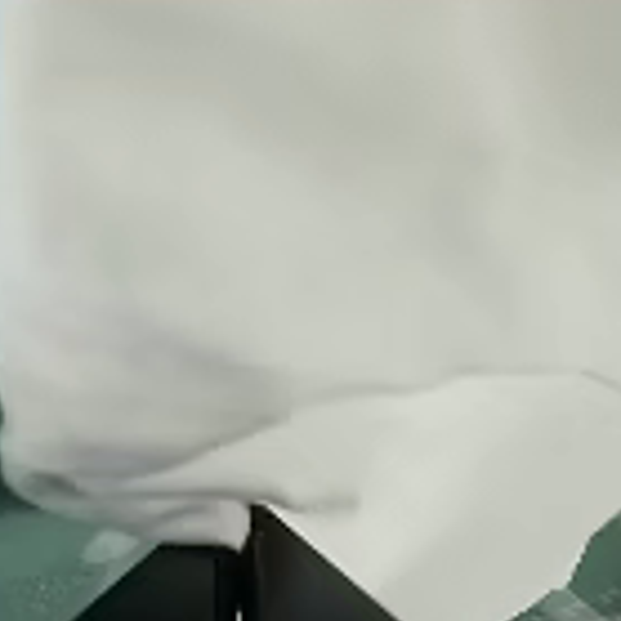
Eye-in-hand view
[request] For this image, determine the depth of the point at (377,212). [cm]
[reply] 15.8 cm
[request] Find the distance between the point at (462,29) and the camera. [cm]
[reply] 14.5 cm
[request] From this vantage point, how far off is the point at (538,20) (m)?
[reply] 0.154 m
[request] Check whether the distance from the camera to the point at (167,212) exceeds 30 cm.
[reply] no
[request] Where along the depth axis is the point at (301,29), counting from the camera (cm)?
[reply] 12.6 cm
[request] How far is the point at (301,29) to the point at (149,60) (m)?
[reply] 0.020 m
